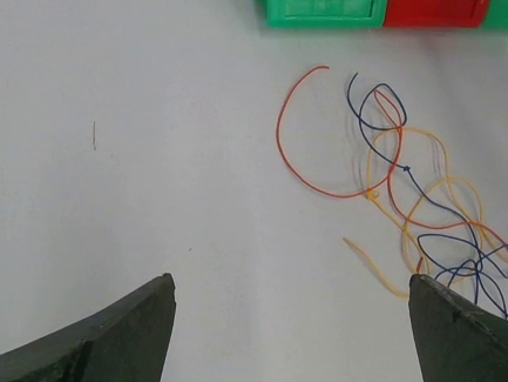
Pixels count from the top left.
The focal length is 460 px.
Would the tool's pointing direction hit within 4 cm of the green bin seen at x=298, y=4? Yes or no?
=> No
What forward distance along the approach axis separates the fingertips from the green bin seen at x=298, y=4? Round it.
=> I'd say 35 cm.
